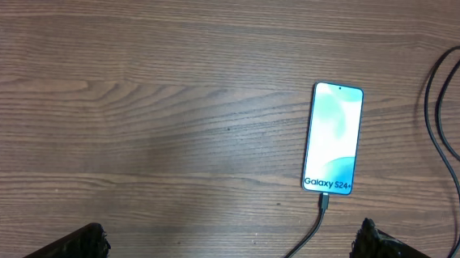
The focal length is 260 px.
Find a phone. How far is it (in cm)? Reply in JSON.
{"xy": [330, 157], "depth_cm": 38.1}
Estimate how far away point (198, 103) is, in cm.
37.0
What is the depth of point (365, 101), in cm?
39.7
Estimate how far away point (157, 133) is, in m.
0.363
